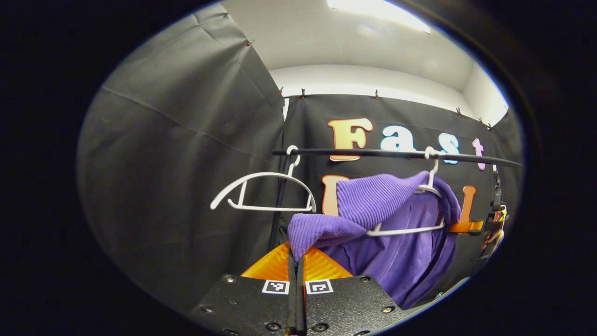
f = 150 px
Determine the distance from the spot at (230, 71) to the spot at (319, 259). Use millimeters. Roughly is fine.
Answer:
701 mm
Determine the distance from the spot at (259, 163) to the spot at (305, 95). Use millimeters. Roughly is fine.
Answer:
795 mm
Determine the distance from the spot at (314, 100) to the spot at (311, 117). Use millimeters. Roughly is fine.
Answer:
210 mm
How much more depth does the spot at (259, 163) have than the spot at (319, 259) in millimeters? Roughly is fine.
Answer:
660 mm
